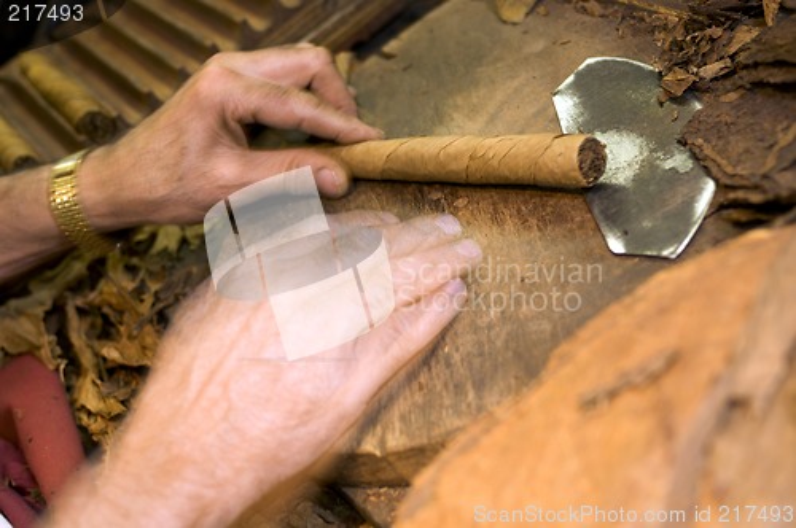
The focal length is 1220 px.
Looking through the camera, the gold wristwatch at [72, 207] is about 68.8 cm away.
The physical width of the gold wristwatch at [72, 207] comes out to 1.6 cm.
